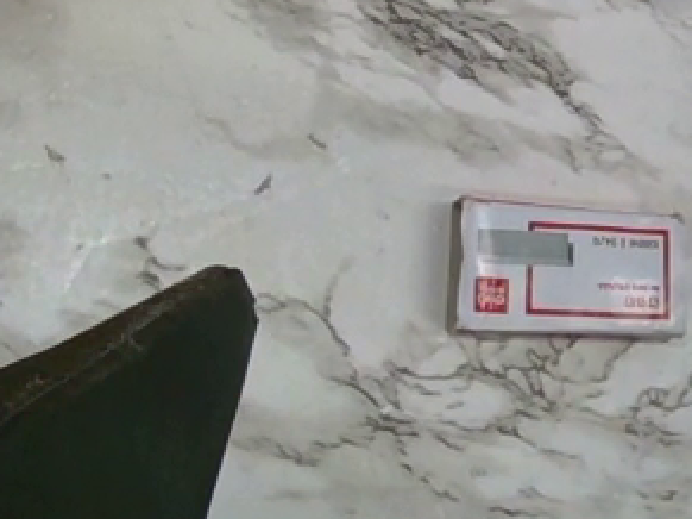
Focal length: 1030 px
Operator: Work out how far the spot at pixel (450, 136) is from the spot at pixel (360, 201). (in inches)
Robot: 1.3
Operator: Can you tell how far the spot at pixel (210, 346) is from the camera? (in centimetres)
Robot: 14.1
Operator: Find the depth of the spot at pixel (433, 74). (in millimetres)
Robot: 315
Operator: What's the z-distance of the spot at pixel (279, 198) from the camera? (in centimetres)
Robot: 30.9
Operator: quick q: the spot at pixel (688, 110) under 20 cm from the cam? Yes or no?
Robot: no
